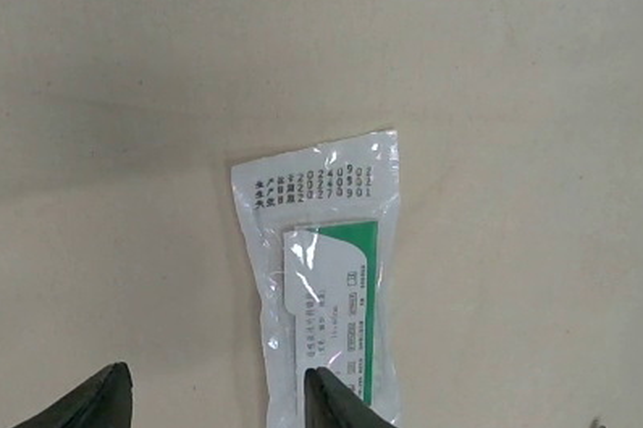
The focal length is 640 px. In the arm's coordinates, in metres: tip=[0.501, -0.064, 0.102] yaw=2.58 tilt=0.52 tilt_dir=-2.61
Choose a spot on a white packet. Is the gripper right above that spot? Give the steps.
White packet: pixel (317, 209)
Going straight down, the gripper lands at: (170, 260)
Offset right in the image: about 0.053 m
Offset up in the image: about 0.016 m
Image right, in the arm's axes = (cos(yaw), sin(yaw)) = (cos(2.58), sin(2.58)) = (-0.846, 0.533)
Image up, in the arm's axes = (-sin(yaw), cos(yaw)) = (-0.533, -0.846)
Move = offset right * image right + offset up * image up = 0.053 * (-0.846, 0.533) + 0.016 * (-0.533, -0.846) = (-0.053, 0.015) m
Target = tip + move = (0.501, -0.064) + (-0.053, 0.015) = (0.448, -0.049) m
Length of the move = sqrt((-0.053)^2 + 0.015^2) = 0.055 m
Lined up (within 0.02 m)? 0.055 >= 0.02, so no
